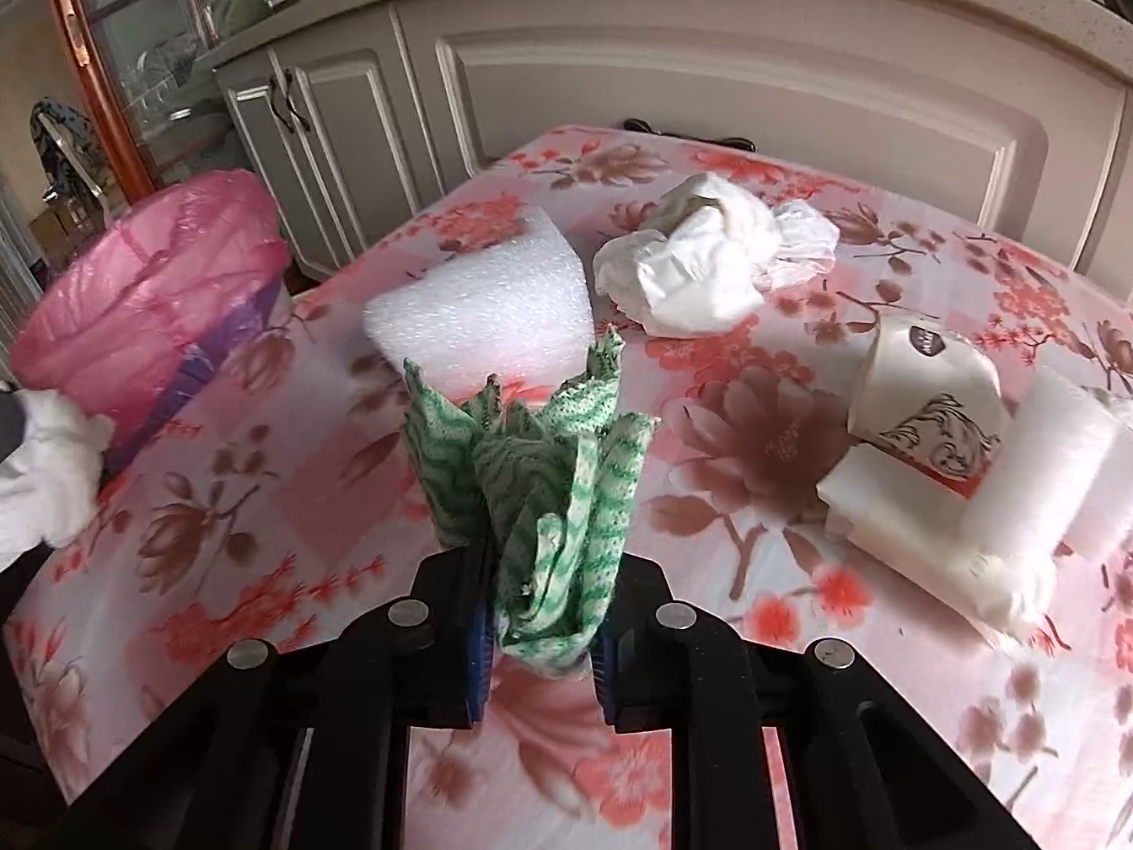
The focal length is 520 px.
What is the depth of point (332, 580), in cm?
17.8
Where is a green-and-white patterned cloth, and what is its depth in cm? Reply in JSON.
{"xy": [555, 476], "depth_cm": 9.1}
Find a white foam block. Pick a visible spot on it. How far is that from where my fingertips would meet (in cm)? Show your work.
Where the fingertips would meet: pixel (538, 532), depth: about 12.9 cm
White foam block: pixel (508, 309), depth: about 18.7 cm
Ahead = object depth - fingertip depth = 18.7 - 12.9 = 5.8 cm
Right of the fingertips: about -1.0 cm
Down from the fingertips: about -6.5 cm
Distance = sqrt(ahead^2 + right^2 + down^2) = sqrt(5.8^2 + (-1.0)^2 + (-6.5)^2) = 8.8 cm
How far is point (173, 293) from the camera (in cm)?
23.7
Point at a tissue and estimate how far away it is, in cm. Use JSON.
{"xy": [705, 259], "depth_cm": 18.7}
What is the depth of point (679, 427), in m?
0.198
